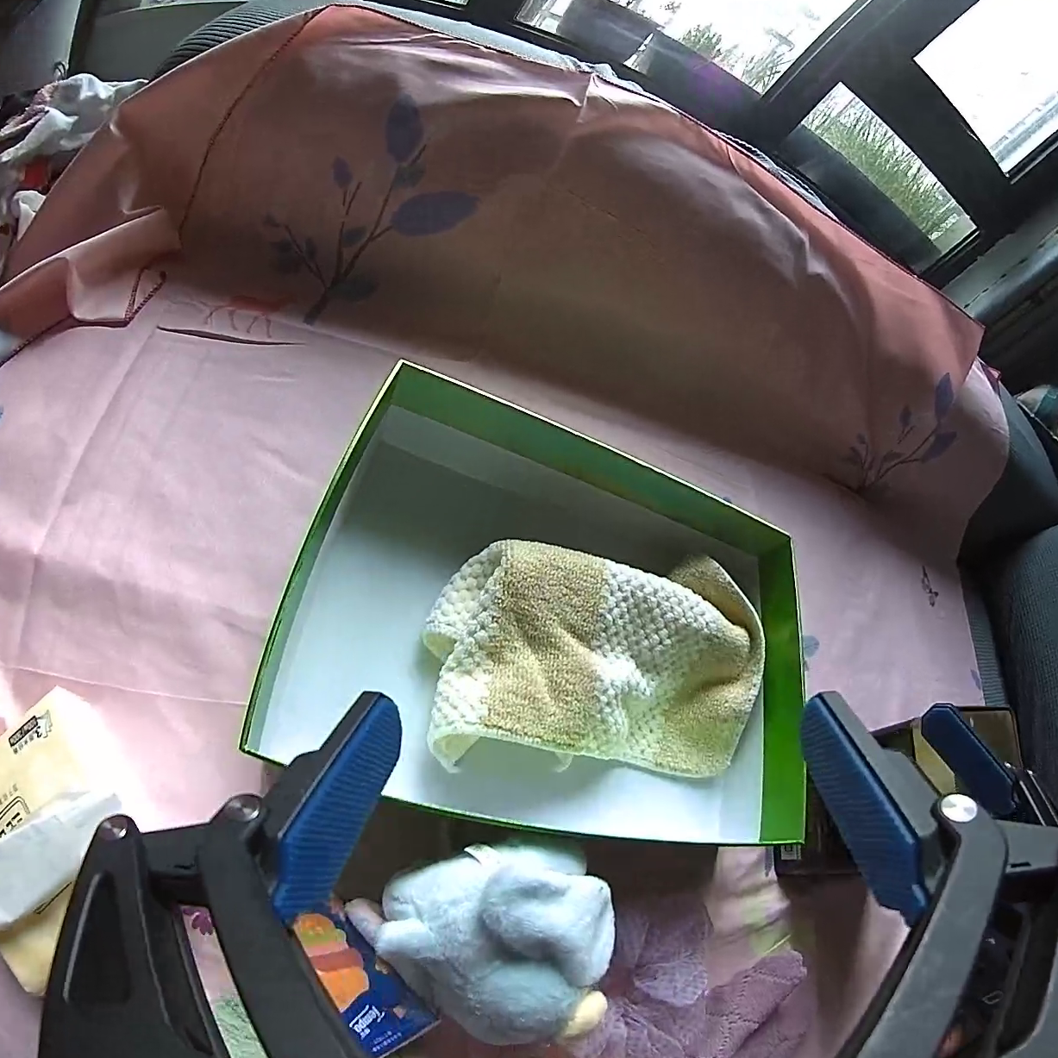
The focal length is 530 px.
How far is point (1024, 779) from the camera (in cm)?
16.2
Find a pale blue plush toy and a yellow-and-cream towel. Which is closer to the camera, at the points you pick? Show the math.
Pale blue plush toy: at (502, 929), depth ≈ 14.7 cm
Yellow-and-cream towel: at (597, 658), depth ≈ 27.0 cm
Compare the depths: 14.7 < 27.0
Closer: pale blue plush toy
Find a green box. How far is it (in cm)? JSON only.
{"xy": [782, 679], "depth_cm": 30.8}
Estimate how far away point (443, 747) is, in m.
0.233
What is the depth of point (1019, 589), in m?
0.708
